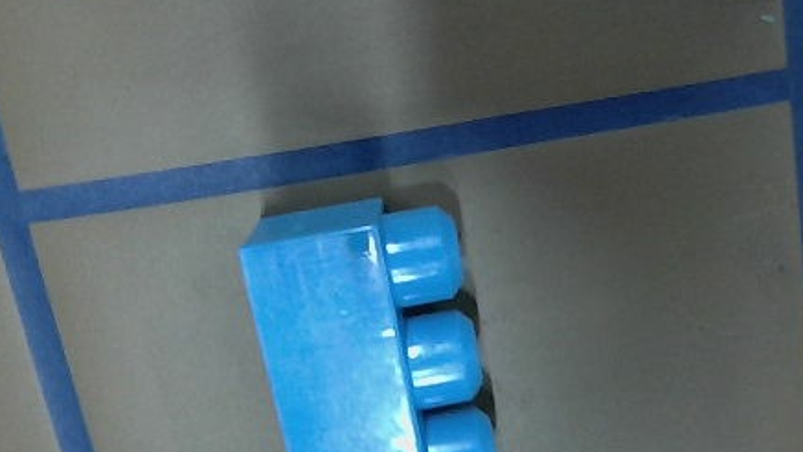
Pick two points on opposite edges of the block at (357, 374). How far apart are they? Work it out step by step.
True size ≈ 5.6 cm
Endpoints: (272, 391), (477, 352)
Size in the image = √((477 - 272)² + (391 - 352)²) = 209 px
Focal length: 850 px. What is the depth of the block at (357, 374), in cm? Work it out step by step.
Depth = focal length × true size / size in the image = 850 × 5.6 / 209 = 22.8 cm
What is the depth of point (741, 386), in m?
0.272
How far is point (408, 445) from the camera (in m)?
0.234
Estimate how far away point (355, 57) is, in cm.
24.1
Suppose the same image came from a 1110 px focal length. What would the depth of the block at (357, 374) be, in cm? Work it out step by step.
Depth = focal length × true size / size in the image = 1110 × 5.6 / 209 = 29.7 cm
